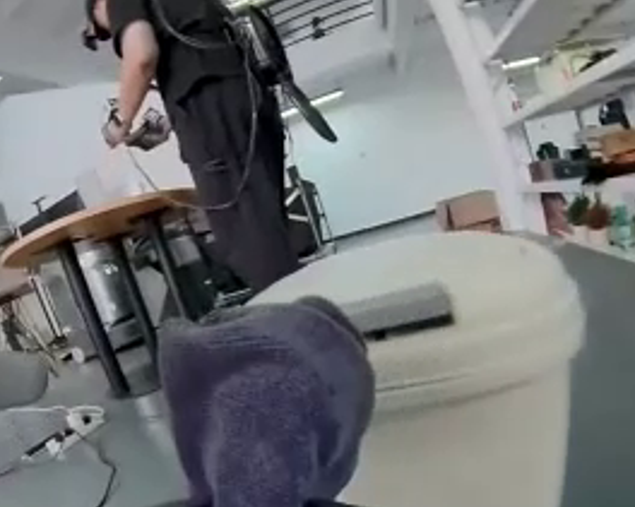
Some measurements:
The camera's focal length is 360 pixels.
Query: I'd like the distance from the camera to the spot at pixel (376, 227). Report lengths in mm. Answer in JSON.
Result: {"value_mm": 5845}
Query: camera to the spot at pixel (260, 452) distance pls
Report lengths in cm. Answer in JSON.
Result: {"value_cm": 7.9}
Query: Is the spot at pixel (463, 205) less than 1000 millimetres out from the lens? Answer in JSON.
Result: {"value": false}
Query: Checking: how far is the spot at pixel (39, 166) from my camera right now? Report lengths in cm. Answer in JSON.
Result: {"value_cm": 393.2}
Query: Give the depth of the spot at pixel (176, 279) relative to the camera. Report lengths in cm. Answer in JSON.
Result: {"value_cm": 151.9}
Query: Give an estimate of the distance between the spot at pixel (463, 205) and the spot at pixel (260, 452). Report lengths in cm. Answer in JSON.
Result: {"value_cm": 287.5}
